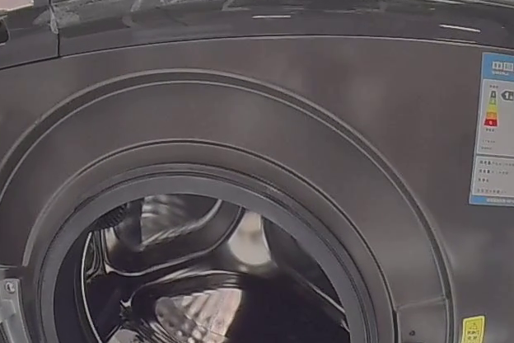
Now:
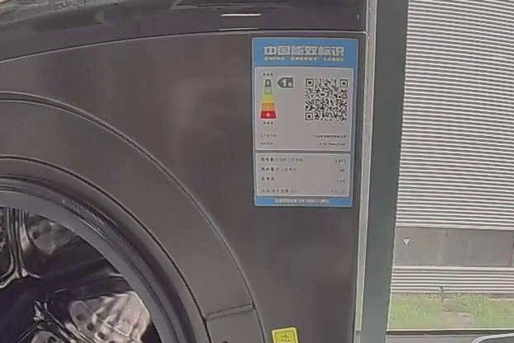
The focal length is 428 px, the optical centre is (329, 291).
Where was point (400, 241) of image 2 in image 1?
hidden
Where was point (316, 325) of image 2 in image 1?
[501, 314]
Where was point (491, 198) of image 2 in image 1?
out of view
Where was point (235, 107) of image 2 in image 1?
[462, 113]
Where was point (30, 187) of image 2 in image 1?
[229, 175]
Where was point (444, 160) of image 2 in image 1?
hidden
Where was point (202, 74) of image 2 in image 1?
[435, 79]
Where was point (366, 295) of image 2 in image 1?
hidden
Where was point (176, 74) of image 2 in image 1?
[410, 76]
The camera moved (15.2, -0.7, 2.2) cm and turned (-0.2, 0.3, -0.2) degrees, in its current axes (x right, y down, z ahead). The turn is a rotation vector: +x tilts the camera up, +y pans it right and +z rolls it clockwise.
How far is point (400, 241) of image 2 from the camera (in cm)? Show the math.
Same point in image 1: hidden, so can't triangulate
Estimated depth ≈ 113.2 cm
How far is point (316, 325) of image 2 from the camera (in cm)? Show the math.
Same point in image 1: (501, 314)
Lens distortion: too large to triangulate
Estimated depth ≈ 32.4 cm
